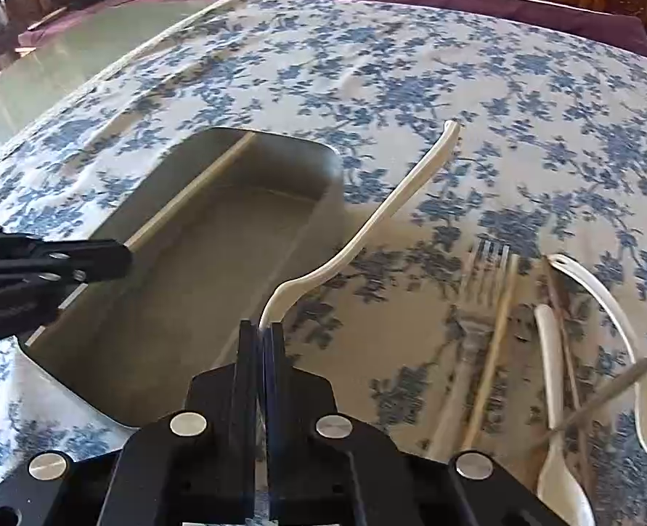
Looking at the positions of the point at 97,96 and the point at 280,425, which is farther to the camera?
the point at 97,96

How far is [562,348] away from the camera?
231 mm

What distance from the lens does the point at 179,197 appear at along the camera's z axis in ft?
1.01

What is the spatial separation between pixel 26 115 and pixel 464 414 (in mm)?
623

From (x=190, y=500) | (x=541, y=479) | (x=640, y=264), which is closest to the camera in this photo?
(x=190, y=500)

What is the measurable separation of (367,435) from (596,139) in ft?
1.34

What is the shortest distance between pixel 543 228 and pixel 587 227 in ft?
0.12

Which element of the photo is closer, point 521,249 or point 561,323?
point 561,323

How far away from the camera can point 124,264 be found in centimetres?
21.9

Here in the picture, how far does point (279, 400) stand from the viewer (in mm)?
91

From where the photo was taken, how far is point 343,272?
285mm

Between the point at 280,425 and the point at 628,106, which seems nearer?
the point at 280,425

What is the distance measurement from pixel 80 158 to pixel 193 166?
0.18m

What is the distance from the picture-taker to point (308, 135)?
387mm

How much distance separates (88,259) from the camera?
19.3 centimetres

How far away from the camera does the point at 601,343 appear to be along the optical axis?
9.15 inches

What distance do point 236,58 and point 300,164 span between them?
0.30 m

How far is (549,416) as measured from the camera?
0.678 ft

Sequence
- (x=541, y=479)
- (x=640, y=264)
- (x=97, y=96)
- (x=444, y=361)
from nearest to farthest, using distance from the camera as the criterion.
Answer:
(x=541, y=479), (x=444, y=361), (x=640, y=264), (x=97, y=96)

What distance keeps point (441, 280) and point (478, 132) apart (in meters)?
0.17

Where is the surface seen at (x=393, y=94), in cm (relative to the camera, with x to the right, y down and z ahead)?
(7.4, -16.9, 42.9)

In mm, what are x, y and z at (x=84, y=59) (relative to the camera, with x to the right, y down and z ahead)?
(-394, -341, 616)

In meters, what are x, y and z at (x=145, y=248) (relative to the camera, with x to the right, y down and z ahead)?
(-0.121, -0.009, 0.289)
